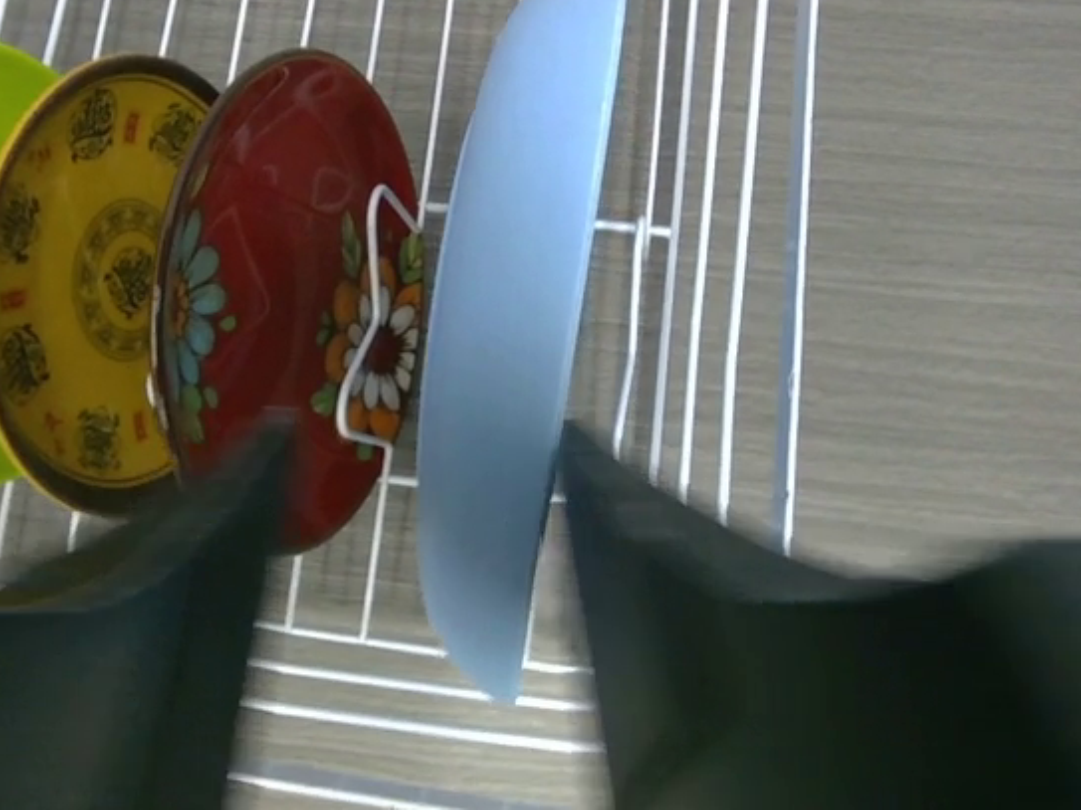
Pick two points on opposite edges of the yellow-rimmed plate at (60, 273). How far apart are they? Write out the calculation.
Real span ≈ 12.3 cm
Edge pixels: (58, 497), (105, 60)
Span in pixels = √((105 − 58)² + (497 − 60)²) = 440 px
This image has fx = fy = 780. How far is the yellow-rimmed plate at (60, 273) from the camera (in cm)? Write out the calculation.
Distance = focal length × real span ÷ span in pixels = 780 × 12.3 ÷ 440 = 21.8 cm
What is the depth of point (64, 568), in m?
0.078
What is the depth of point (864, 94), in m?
0.338
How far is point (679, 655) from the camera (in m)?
0.080
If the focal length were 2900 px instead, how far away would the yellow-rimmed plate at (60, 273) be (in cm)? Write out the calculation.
Distance = focal length × real span ÷ span in pixels = 2900 × 12.3 ÷ 440 = 81.1 cm
